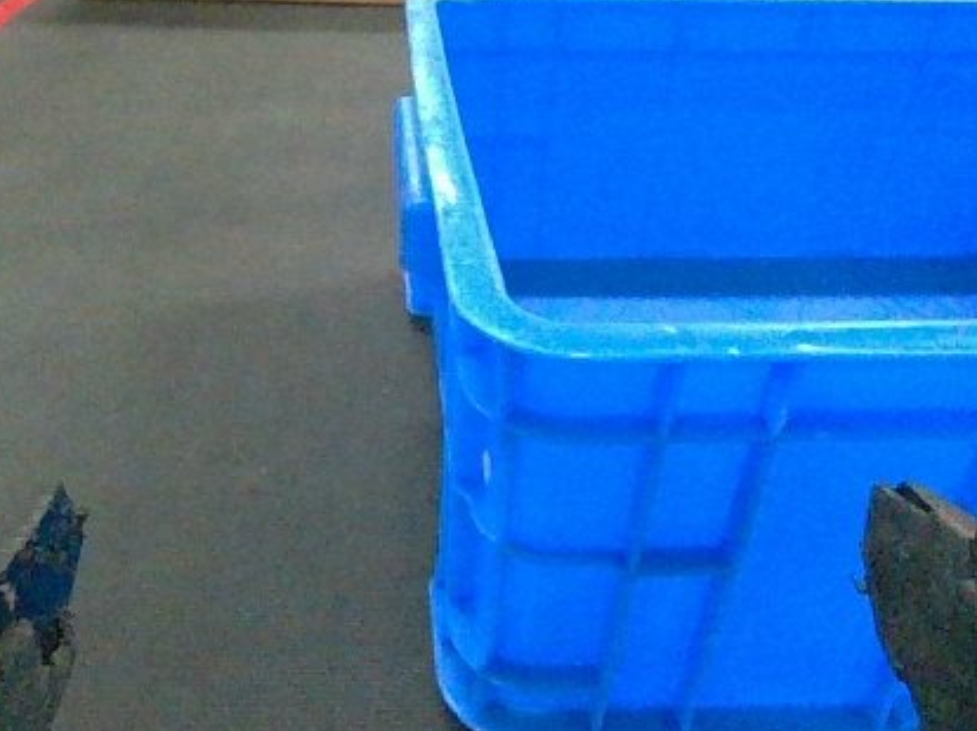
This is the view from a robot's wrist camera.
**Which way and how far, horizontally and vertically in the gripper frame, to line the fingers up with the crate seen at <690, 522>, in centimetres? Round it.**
right: 7, then down: 11

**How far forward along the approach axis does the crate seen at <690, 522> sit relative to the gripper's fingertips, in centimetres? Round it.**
12

